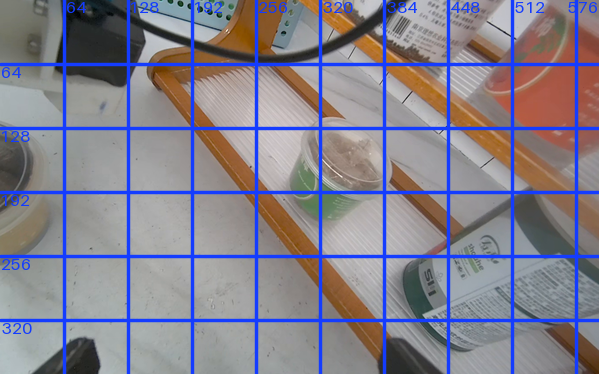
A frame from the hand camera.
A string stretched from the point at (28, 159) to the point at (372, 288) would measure 28.3 cm.
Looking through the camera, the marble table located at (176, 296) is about 21.0 cm away.
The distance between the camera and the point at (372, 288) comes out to 28.6 cm.
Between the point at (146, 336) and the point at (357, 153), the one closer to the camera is the point at (146, 336).
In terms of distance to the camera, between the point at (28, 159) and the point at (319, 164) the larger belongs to the point at (319, 164).
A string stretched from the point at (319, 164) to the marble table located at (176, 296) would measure 14.7 cm.
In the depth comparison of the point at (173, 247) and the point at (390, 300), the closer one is the point at (173, 247).
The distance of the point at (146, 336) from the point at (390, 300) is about 20.8 cm.
